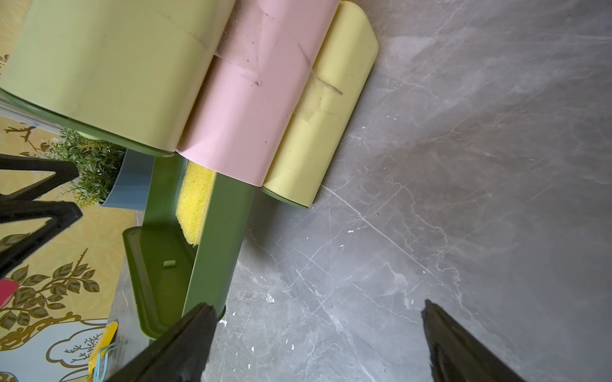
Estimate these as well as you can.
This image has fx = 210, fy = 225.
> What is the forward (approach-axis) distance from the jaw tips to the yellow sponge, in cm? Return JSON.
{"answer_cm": 18.0}
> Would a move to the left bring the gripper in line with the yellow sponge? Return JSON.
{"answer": true}
